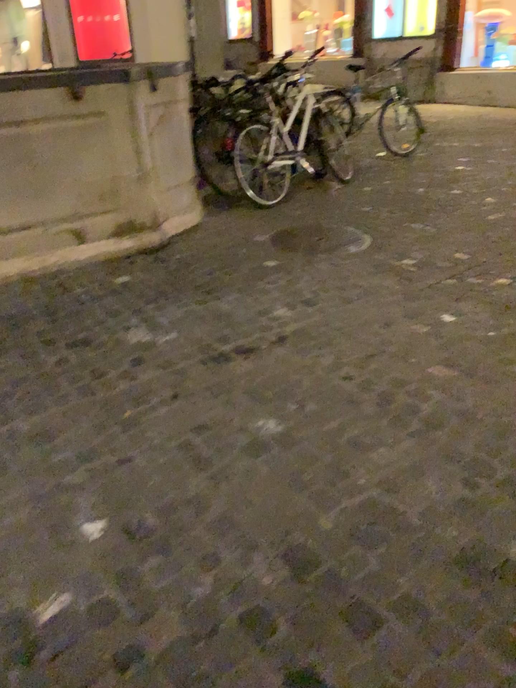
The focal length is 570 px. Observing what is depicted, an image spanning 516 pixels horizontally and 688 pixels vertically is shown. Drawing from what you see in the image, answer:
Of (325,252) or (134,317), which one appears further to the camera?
(325,252)

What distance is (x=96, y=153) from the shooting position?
3.53 meters

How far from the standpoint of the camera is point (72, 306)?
309 cm

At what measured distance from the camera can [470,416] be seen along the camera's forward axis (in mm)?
2117

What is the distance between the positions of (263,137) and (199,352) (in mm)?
2898

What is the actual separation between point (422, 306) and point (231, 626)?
2097mm

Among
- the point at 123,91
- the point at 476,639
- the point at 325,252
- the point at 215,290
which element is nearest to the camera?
the point at 476,639

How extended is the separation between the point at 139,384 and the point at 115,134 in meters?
1.90

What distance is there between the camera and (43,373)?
8.25ft

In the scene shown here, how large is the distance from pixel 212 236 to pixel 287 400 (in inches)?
82.1

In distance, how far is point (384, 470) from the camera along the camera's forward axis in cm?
187

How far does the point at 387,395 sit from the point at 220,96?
354 cm

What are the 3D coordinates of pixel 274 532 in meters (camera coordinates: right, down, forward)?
(0.05, 0.56, 1.64)

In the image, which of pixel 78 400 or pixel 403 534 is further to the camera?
pixel 78 400

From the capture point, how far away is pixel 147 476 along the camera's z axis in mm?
1888

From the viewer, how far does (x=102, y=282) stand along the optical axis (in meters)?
3.37

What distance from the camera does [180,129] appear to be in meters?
4.23

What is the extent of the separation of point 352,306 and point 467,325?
0.60 m

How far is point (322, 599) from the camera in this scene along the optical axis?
1.43 m

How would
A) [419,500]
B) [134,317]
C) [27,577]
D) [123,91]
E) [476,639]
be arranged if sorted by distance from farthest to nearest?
[123,91], [134,317], [419,500], [27,577], [476,639]

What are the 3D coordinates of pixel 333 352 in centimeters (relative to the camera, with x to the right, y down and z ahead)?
(35, 7, 262)

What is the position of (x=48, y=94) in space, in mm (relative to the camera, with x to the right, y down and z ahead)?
(-1188, -1382, 3250)

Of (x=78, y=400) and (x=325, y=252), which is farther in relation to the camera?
(x=325, y=252)
